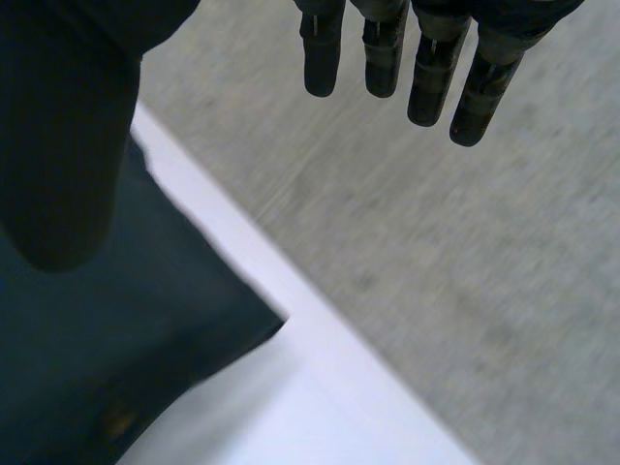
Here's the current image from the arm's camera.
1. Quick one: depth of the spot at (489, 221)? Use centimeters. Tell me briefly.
Looks like 53.2 centimeters.
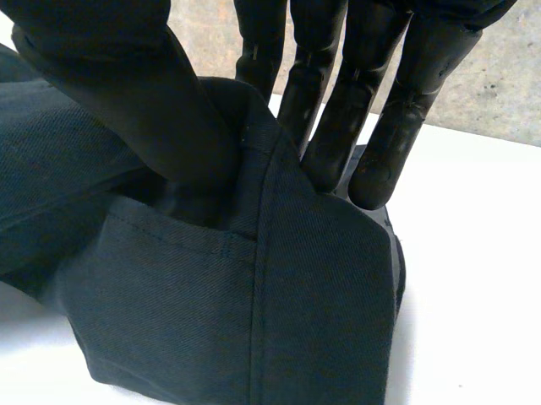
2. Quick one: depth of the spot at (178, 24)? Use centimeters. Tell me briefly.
Looks like 76.7 centimeters.
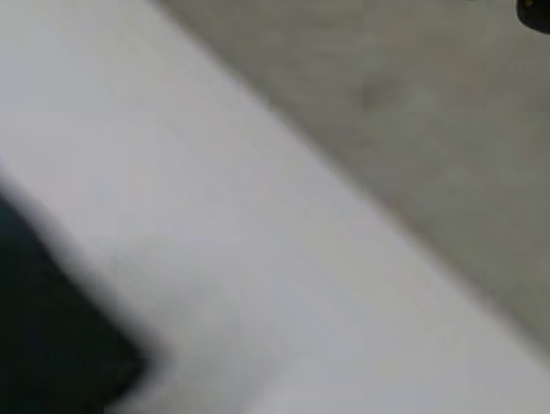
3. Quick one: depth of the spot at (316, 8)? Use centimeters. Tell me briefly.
Looks like 63.0 centimeters.
